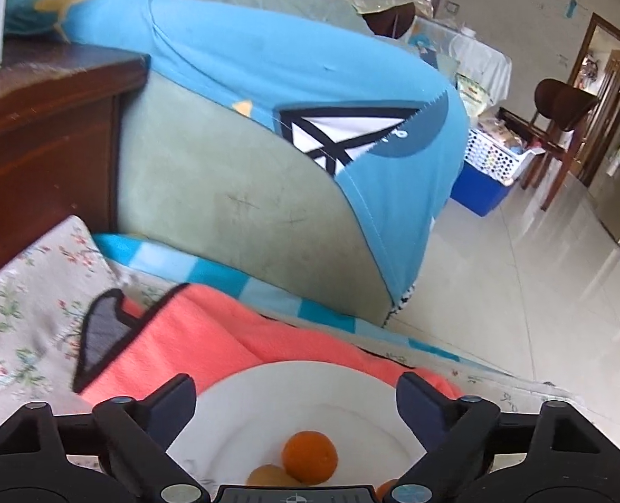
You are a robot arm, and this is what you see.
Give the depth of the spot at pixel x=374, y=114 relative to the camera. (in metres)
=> ~0.286 meters
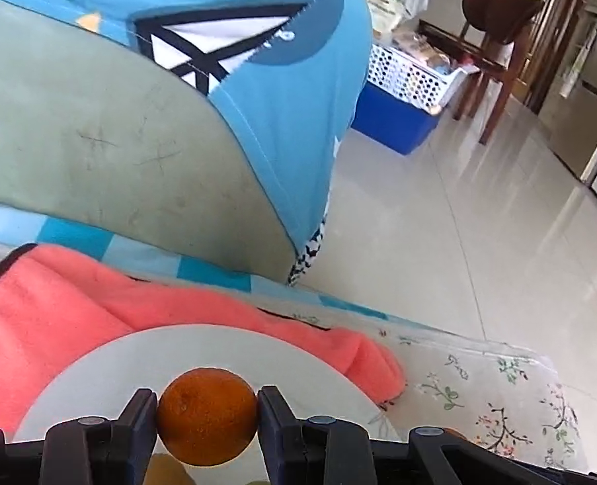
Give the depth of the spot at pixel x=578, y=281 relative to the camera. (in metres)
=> ~1.505 meters
